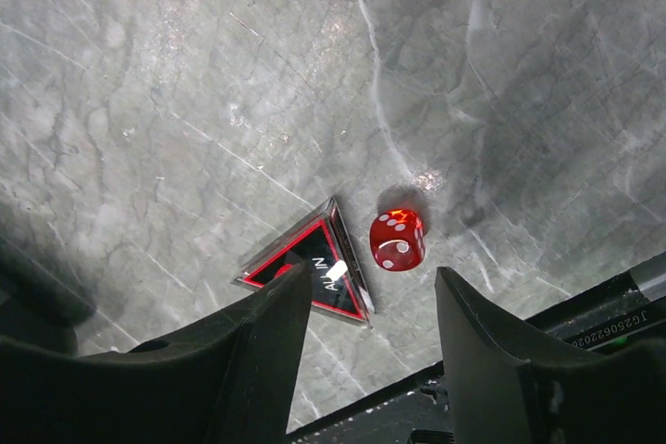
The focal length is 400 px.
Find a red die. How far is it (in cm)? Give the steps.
Position in the image: (398, 247)
Endpoints: (394, 210), (399, 270)
Size in the image = sqrt((399 - 394)^2 + (270 - 210)^2) = 60 px
True size: about 2.3 cm
Distance from the camera = focal length * true size / size in the image = 400 * 2.3 / 60 = 15.3 cm
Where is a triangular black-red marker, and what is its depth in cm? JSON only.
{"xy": [315, 242], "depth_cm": 16.3}
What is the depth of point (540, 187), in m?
0.141
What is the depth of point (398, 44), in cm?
12.0
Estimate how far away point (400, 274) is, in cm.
17.8
